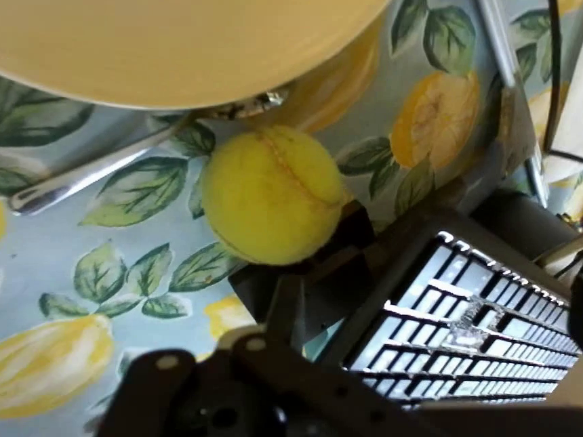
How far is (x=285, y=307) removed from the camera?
5.33 inches

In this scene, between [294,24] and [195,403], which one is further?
[294,24]

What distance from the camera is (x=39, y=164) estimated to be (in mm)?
214

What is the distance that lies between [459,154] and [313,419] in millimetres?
298

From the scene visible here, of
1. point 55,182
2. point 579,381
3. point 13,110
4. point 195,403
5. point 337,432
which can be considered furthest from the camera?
point 579,381

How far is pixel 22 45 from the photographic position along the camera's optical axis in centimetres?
16.6

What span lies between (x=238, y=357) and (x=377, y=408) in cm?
3.8

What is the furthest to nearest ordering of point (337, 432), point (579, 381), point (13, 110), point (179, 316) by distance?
point (579, 381)
point (179, 316)
point (13, 110)
point (337, 432)

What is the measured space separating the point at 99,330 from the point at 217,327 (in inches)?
3.06

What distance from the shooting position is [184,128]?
0.773 feet

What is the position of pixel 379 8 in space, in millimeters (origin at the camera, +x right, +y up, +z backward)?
(38, 89, -209)

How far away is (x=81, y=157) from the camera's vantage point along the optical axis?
0.726 feet

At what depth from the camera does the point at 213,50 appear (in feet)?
0.660

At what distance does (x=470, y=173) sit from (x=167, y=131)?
8.30 inches

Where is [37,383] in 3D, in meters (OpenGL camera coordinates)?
(-0.141, -0.093, -0.293)

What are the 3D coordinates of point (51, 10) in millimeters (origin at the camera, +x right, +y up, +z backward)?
(-75, 66, -169)

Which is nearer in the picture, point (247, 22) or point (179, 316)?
point (247, 22)

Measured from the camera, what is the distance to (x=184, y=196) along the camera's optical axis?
0.259m

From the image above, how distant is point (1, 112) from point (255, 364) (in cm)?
14.8

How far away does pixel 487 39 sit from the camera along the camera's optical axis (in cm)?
29.2

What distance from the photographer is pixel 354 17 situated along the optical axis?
209 mm

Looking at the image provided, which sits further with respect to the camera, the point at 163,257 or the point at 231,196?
the point at 163,257

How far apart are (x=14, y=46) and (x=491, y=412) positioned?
169 mm
